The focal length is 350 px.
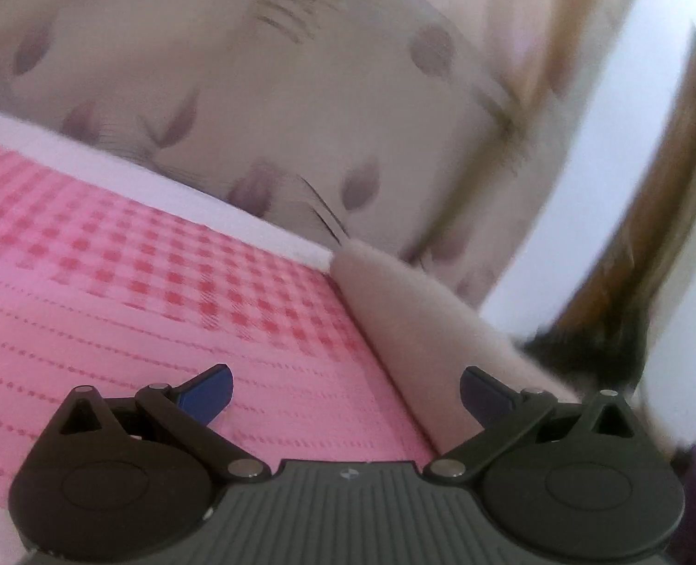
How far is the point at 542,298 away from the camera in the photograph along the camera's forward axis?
0.822 m

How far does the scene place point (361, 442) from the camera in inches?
7.63

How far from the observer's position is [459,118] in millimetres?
461

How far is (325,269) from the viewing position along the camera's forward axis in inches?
16.53

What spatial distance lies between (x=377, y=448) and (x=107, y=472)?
17.5 centimetres

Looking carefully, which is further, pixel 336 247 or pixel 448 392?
pixel 336 247

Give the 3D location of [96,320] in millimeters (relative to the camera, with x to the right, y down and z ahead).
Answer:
(-135, 20, 149)

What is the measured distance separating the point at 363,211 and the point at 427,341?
0.295 metres

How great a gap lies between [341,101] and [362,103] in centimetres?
3.0

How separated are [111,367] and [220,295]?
0.116 meters

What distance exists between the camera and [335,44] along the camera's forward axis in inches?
13.76

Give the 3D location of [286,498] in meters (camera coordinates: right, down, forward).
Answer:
(-0.011, 0.038, 0.051)

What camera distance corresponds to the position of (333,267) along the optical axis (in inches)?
15.59

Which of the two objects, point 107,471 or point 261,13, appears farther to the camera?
point 261,13

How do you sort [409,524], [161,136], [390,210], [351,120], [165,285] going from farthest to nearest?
[390,210] > [351,120] > [161,136] > [165,285] > [409,524]

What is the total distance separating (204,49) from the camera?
0.305 m

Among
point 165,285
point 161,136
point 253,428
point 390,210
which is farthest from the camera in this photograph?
point 390,210

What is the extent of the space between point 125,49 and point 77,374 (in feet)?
1.227

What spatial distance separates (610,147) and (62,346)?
3.287 ft

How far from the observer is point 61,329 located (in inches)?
5.00

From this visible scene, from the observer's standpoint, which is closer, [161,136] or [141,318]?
[141,318]

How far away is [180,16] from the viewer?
0.271 metres

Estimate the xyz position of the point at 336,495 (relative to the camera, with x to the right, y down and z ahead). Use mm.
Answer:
(-2, 38, 52)
